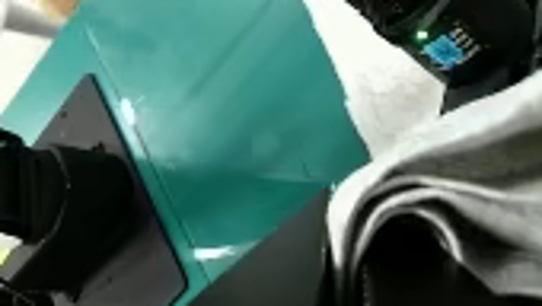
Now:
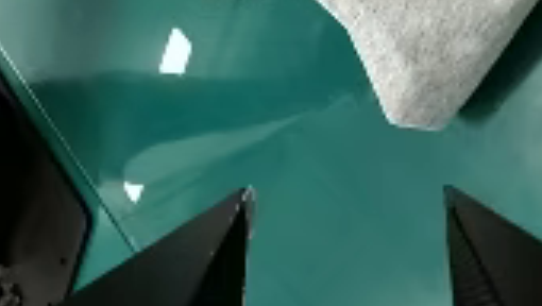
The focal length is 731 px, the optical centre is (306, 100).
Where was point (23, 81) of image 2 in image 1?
[153, 161]
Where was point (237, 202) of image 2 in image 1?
on the gripper
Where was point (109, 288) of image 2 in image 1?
on the gripper
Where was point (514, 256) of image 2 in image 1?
on the gripper
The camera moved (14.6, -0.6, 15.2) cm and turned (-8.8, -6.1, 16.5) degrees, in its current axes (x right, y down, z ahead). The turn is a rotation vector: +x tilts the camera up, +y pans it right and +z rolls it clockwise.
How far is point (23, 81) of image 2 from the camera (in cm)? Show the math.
Match in image 1: (153, 161)
Lens distortion: small
Without the rotation = (153, 161) rotated by (8.8, 6.1, -16.5) degrees = (240, 79)
Parallax in x = 240 − 23 = 217 px
Pixels from centre = 240 − 306 = -66 px
Depth = (focal length × move right − pixels from centre × move ahead) ÷ parallax = (731 × 14.6 − (-66) × 15.2) ÷ 217 = (10672.6 − (-1003.2)) ÷ 217 = 11675.8 ÷ 217 = 53.8 cm
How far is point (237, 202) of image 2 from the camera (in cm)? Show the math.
Match in image 1: it moves with the camera, so can't triangulate
Depth ≈ 15.6 cm
